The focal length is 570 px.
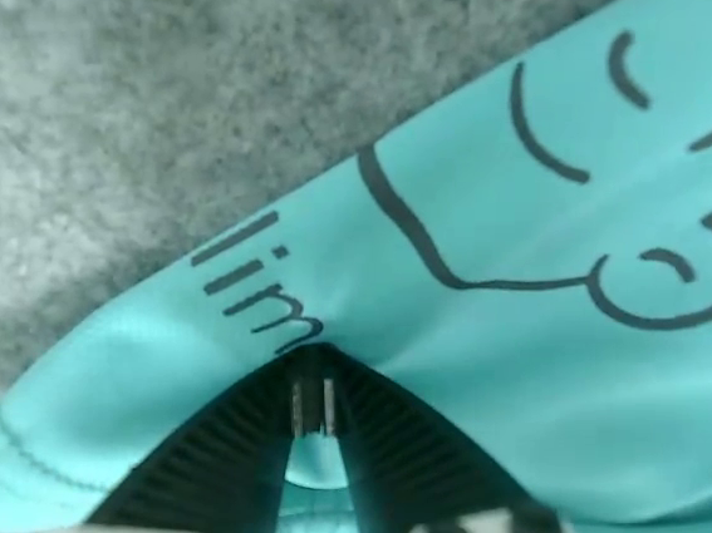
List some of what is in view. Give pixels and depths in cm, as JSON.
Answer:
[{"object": "dark lettering", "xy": [235, 276], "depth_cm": 11.3}]

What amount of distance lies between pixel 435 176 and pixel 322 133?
0.022 metres

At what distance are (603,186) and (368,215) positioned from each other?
0.043 meters

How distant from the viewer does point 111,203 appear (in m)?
0.107

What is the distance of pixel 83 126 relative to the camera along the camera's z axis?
0.098 m

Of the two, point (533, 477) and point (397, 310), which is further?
point (533, 477)

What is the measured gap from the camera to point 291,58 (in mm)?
95

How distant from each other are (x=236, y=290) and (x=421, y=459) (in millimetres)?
48

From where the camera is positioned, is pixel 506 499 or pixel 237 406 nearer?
pixel 506 499

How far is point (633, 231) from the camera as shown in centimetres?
10.8

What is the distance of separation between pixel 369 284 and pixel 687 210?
6.1 centimetres

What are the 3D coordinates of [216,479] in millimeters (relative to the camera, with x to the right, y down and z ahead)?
(-22, 34, 91)

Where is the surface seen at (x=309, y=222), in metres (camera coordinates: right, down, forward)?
(-0.009, -0.009, 0.110)

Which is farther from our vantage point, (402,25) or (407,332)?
(407,332)

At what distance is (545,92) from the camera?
97 mm

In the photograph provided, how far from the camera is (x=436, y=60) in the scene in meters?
0.098

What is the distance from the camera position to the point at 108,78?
0.308 feet

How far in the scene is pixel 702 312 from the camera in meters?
0.117
